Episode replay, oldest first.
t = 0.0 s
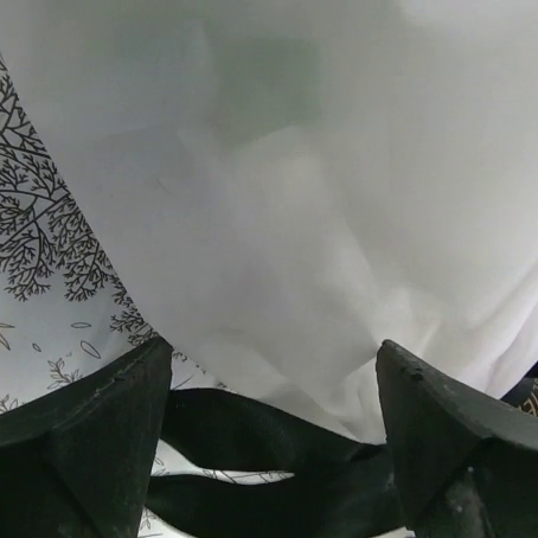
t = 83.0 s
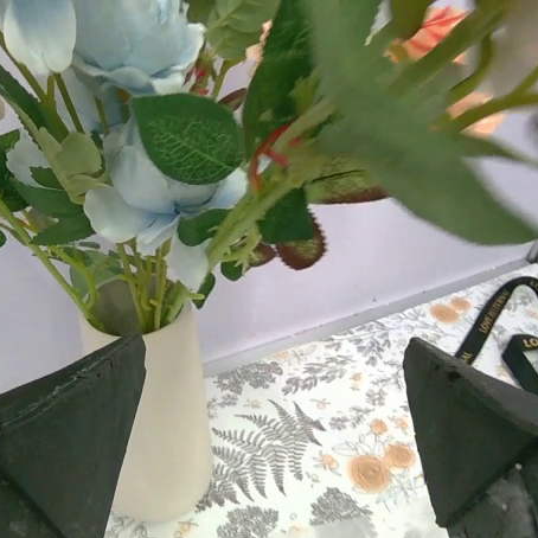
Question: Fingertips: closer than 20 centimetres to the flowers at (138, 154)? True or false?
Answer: true

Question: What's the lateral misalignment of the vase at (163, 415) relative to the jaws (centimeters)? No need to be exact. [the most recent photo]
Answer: left 8 centimetres

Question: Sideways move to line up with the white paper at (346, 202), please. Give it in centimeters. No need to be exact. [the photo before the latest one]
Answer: right 3 centimetres

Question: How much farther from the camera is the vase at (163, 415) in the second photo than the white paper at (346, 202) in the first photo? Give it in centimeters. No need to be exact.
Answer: 13 centimetres

